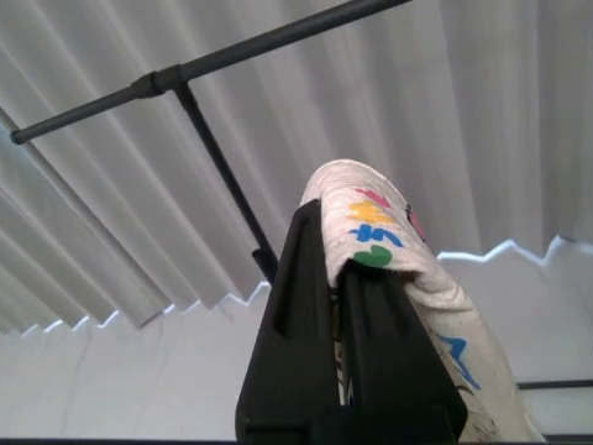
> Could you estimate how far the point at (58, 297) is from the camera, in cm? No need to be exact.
approx. 205 centimetres
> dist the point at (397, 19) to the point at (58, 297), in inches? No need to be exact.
approx. 79 inches
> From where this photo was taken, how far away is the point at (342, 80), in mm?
approx. 1214 millimetres
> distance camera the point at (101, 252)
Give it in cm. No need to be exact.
approx. 183 centimetres
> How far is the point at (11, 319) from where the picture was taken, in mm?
approx. 2266 millimetres
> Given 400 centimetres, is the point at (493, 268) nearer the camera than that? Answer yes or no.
yes
